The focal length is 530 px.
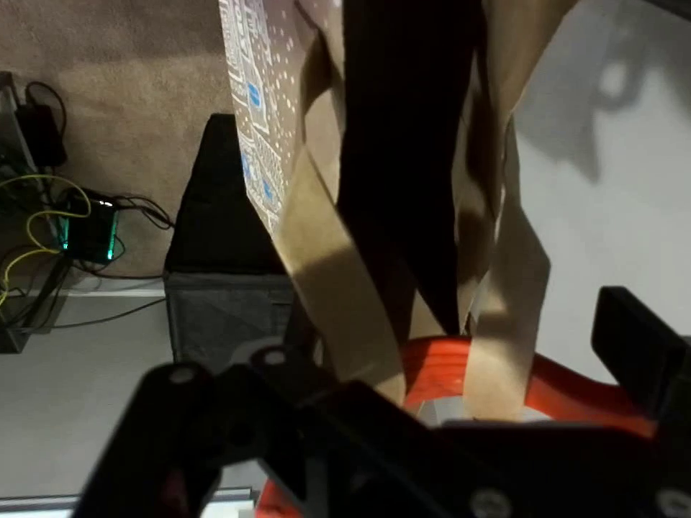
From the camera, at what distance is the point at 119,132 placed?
1.67 meters

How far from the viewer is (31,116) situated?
1.57m

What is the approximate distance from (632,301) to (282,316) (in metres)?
1.09

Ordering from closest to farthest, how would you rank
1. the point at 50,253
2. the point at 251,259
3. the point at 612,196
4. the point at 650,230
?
1. the point at 650,230
2. the point at 612,196
3. the point at 251,259
4. the point at 50,253

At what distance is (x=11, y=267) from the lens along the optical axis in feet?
5.29

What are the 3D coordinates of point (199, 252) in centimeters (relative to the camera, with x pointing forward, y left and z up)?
(111.5, 30.4, 1.4)

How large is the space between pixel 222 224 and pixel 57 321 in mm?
959

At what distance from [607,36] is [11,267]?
64.51 inches

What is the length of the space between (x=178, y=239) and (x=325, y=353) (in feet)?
3.41

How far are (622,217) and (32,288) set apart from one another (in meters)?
1.71

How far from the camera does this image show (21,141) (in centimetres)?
160.0

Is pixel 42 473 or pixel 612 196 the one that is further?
pixel 42 473

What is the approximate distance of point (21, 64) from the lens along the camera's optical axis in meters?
1.52

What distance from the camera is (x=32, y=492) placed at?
136.9cm

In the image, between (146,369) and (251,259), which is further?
(146,369)

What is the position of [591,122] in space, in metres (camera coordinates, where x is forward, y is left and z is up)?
(0.801, -0.379, 0.210)

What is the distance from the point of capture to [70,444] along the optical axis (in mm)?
1479

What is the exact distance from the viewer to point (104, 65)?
153.5 centimetres

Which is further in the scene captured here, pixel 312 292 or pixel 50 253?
pixel 50 253

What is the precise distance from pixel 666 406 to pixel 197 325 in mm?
1167

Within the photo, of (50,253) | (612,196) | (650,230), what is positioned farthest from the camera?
(50,253)

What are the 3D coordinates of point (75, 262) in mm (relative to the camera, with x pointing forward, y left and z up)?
(1925, 961, -15)

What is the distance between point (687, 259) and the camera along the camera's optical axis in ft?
1.99
